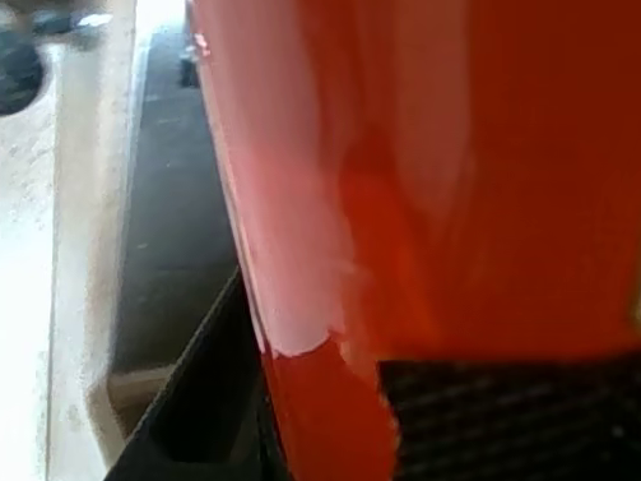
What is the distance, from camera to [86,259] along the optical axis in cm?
52.4

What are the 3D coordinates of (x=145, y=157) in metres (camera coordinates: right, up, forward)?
(-0.092, 0.045, 0.465)

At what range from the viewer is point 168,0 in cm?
42.1

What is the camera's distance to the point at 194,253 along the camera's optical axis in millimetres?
511

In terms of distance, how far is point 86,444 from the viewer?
1.898 ft

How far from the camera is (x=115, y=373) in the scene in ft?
1.800

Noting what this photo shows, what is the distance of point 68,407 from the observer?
0.607 meters

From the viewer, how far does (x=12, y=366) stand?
25.61 inches

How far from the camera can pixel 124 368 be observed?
1.796 feet

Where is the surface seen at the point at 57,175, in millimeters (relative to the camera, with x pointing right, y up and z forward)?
(-168, 42, 564)

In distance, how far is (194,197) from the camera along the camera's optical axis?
1.600 ft

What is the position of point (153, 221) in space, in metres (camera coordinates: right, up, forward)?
(-0.093, 0.011, 0.489)
